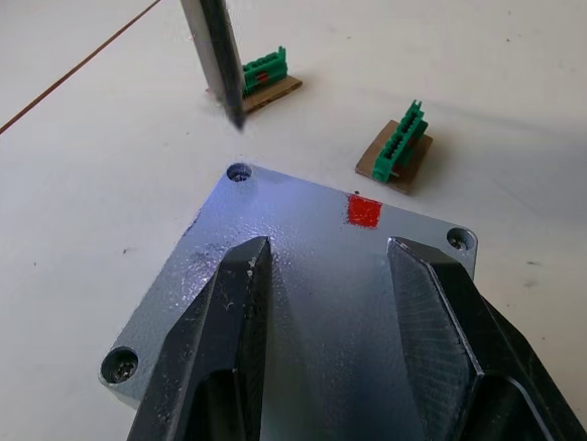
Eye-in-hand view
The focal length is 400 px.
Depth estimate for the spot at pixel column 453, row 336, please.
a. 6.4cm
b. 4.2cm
a
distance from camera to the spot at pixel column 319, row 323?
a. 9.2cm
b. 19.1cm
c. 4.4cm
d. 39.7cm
a
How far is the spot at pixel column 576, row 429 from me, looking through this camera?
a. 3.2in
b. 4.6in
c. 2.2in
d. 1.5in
c
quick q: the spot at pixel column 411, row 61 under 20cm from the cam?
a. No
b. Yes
a
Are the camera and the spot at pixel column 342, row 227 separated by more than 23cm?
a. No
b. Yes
a
